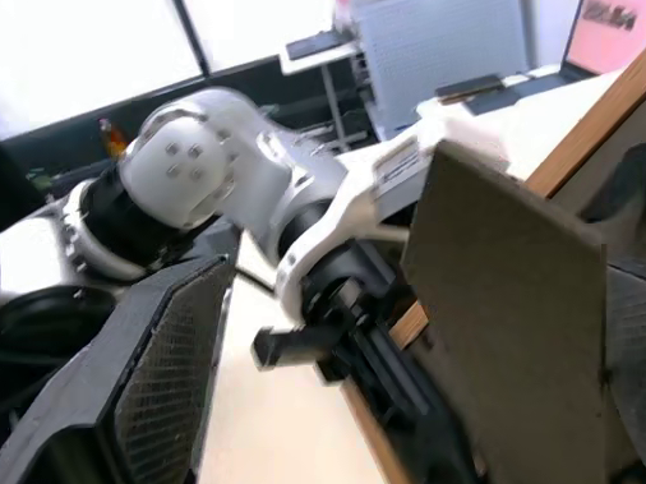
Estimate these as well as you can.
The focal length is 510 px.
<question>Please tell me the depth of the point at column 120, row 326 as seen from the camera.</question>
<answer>approx. 72 millimetres</answer>
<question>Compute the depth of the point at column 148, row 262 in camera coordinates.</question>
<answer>approx. 287 millimetres</answer>
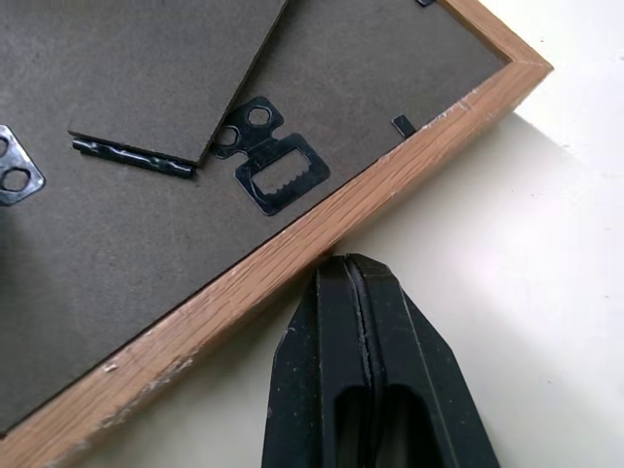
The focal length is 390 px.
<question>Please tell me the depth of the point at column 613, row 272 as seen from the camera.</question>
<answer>approx. 106 millimetres</answer>
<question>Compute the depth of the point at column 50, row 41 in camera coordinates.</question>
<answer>approx. 103 millimetres</answer>
